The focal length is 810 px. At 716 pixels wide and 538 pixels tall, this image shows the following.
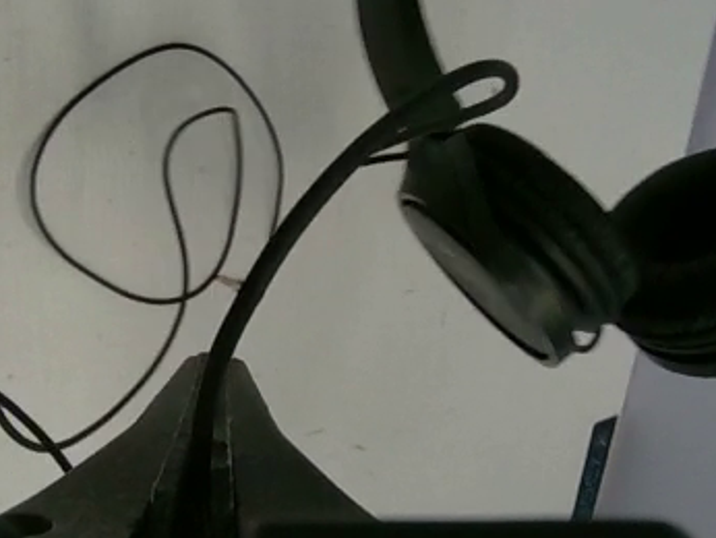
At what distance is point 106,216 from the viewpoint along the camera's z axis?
0.36m

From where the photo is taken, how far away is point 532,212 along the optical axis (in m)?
0.22

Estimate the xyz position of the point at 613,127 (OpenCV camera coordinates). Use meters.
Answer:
(0.171, -0.096, 0.576)

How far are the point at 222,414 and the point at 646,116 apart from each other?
551mm

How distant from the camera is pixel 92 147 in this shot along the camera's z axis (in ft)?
1.13

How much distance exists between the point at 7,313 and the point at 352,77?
0.21m

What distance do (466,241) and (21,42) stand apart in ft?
0.68

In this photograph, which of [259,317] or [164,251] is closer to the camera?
[164,251]

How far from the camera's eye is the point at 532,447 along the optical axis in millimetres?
655

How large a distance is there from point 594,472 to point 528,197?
57.1 cm

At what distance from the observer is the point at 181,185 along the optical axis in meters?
0.38

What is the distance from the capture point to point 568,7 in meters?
0.51

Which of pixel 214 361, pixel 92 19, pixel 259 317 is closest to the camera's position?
pixel 214 361

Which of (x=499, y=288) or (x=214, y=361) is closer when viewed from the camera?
(x=214, y=361)

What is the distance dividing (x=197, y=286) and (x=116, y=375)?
6.0 cm

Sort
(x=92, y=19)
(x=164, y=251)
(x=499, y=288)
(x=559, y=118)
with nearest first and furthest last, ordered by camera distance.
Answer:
(x=499, y=288) < (x=92, y=19) < (x=164, y=251) < (x=559, y=118)

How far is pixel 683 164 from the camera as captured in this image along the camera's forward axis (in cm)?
26.2

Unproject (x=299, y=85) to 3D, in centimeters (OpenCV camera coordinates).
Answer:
(-3.0, -9.1, 40.4)

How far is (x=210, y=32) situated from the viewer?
363 millimetres

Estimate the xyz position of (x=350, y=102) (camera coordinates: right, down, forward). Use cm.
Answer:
(-0.5, -8.7, 42.8)

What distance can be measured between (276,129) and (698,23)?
0.35 meters

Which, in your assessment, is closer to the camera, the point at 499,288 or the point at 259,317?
the point at 499,288

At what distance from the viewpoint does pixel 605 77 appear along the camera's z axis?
0.55 metres
